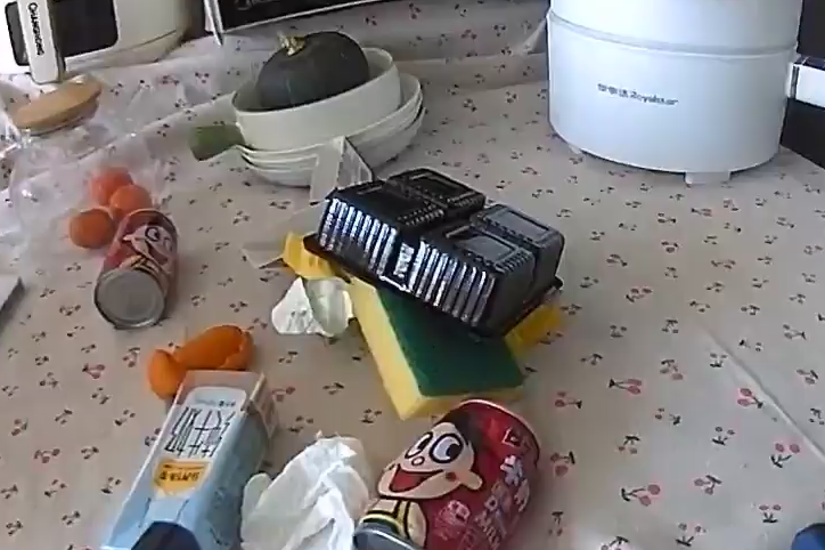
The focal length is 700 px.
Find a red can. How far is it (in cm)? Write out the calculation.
Position in the image: (450, 502)
Edge pixels: (395, 460), (513, 531)
Size in pixels = sqrt((513 - 395)^2 + (531 - 460)^2) = 138 px
Real size: about 5.8 cm
Depth = focal length * real size / size in pixels = 700 * 5.8 / 138 = 29.4 cm
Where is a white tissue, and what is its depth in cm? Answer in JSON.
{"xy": [297, 523], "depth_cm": 30.2}
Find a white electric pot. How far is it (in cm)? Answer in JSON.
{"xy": [671, 39], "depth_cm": 48.1}
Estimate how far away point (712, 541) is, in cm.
28.3
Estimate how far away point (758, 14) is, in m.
0.469
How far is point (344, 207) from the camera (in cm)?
34.0
